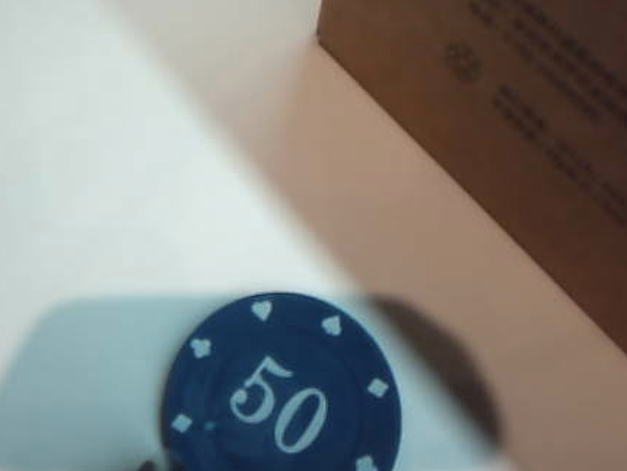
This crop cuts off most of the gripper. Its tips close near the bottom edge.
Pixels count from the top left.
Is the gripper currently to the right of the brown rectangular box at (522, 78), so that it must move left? no
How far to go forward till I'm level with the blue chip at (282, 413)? 1.2 cm
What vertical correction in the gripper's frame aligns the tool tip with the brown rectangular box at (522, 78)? up by 4.7 cm
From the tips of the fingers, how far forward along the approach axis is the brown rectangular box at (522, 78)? 3.1 cm
